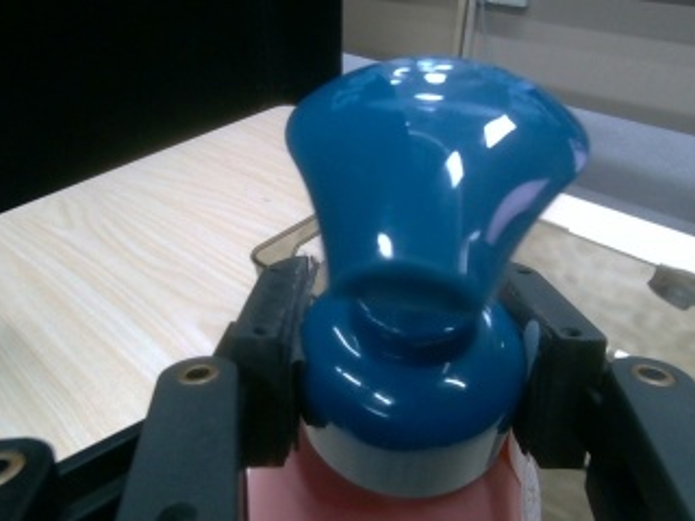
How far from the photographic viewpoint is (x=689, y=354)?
289 mm

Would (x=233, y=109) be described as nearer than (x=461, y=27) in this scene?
Yes

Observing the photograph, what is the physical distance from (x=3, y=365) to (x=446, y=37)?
1.705 m

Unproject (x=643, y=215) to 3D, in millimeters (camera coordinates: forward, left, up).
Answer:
(1595, -1013, 152)

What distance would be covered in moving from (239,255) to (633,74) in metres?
1.433

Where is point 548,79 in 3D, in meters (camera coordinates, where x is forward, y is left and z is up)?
(1.536, -0.659, 0.595)

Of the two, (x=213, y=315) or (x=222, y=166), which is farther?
(x=222, y=166)

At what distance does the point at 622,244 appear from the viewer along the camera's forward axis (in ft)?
1.379

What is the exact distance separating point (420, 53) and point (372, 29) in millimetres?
237

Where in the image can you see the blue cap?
[435,205]

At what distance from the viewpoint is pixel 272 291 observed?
8.9 centimetres

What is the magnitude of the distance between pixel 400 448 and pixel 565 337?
0.100ft

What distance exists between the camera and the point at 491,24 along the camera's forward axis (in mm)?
1546

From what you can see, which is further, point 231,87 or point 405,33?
point 405,33

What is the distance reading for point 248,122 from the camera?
64.1 centimetres

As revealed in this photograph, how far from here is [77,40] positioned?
972 mm

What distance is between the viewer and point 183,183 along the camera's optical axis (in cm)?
51.4

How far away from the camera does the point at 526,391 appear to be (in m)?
0.079
